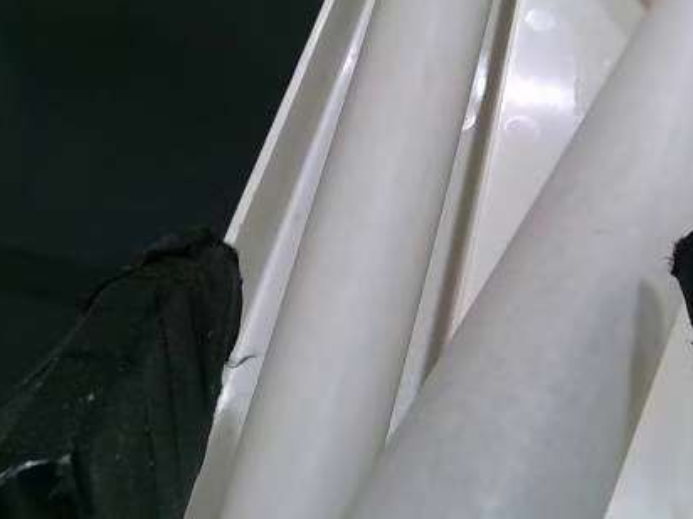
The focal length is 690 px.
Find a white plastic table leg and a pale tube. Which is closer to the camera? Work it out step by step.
White plastic table leg: at (490, 486), depth ≈ 9.5 cm
Pale tube: at (318, 419), depth ≈ 12.0 cm
Comparison: 9.5 < 12.0
Closer to the camera: white plastic table leg
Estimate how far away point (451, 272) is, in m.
0.165
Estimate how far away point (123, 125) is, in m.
0.193
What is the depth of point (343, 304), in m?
0.128
